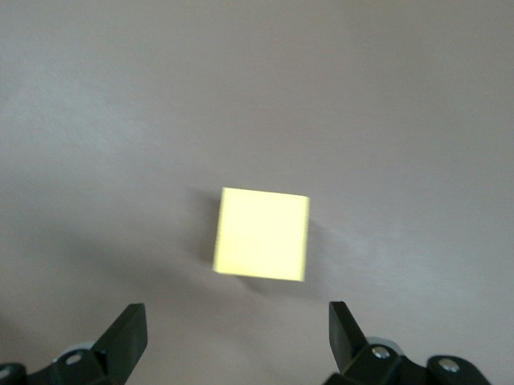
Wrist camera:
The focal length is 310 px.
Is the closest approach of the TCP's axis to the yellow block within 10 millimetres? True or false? false
